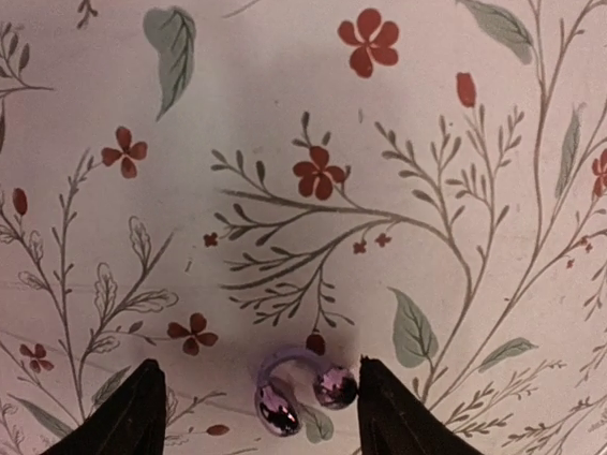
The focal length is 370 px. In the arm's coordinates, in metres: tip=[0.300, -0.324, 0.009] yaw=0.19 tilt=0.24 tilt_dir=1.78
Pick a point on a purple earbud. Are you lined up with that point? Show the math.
Purple earbud: pixel (278, 410)
Going straight down, the gripper lands at: (262, 360)
Error right in the image ≈ 0.005 m
Error up in the image ≈ -0.014 m
Image right, in the arm's axes = (cos(yaw), sin(yaw)) = (cos(0.19), sin(0.19)) = (0.982, 0.189)
Image up, in the arm's axes = (-sin(yaw), cos(yaw)) = (-0.189, 0.982)
Move = error right × image right + error up × image up = 0.005 × (0.982, 0.189) + (-0.014) × (-0.189, 0.982) = (0.008, -0.013) m
Target = tip + move = (0.300, -0.324) + (0.008, -0.013) = (0.308, -0.337) m
Length of the move = √(0.008² + (-0.013)²) = 0.015 m
Lined up (within 0.02 m)? 0.015 < 0.02, so yes
